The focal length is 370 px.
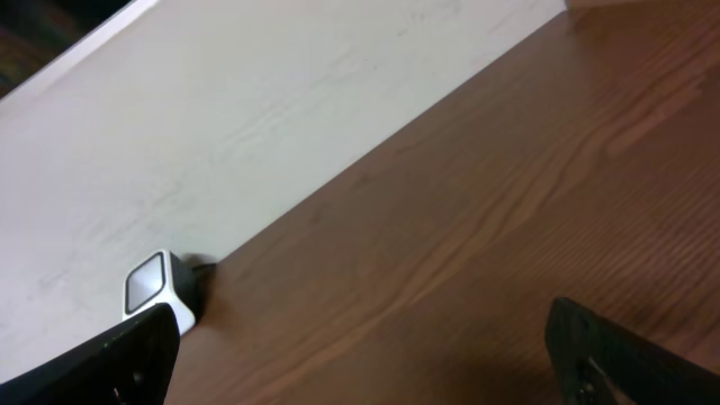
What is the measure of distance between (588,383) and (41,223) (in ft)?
2.27

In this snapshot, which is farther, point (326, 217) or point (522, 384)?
point (326, 217)

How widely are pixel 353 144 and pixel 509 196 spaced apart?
31.1 cm

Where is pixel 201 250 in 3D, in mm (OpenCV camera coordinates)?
(-261, 83, 614)

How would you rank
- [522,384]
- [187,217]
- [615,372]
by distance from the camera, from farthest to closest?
[187,217]
[522,384]
[615,372]

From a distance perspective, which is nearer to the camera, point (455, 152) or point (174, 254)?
point (455, 152)

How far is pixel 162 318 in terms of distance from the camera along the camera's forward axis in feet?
0.28

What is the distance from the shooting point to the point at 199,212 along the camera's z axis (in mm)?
588

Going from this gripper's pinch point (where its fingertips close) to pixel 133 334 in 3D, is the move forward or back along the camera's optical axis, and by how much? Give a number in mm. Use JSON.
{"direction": "back", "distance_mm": 17}

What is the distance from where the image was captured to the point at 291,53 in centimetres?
53.6

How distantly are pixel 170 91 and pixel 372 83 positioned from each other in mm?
299

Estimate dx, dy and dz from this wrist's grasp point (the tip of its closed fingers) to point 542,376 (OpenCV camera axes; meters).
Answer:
(0.113, 0.071, 0.124)

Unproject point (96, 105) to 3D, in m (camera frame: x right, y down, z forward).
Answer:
(-0.360, -0.132, 0.499)

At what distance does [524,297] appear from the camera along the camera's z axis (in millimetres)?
264

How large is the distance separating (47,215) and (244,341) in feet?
1.24

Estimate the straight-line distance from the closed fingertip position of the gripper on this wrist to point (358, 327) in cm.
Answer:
25.3

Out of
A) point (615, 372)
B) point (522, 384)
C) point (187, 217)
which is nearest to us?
point (615, 372)

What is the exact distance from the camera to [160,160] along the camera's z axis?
54.4 cm

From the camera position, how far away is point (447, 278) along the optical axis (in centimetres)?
31.9

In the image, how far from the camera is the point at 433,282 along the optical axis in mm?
325

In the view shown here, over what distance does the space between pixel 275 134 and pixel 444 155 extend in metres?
0.27

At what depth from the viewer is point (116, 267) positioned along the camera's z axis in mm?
589

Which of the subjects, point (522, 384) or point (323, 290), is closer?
point (522, 384)

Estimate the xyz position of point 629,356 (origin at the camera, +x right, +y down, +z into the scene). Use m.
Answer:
(0.051, 0.029, 0.067)

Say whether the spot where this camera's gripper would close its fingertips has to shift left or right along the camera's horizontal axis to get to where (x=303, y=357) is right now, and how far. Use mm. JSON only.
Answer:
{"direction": "left", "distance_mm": 51}

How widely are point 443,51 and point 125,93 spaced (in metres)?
0.48

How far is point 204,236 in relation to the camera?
605 millimetres
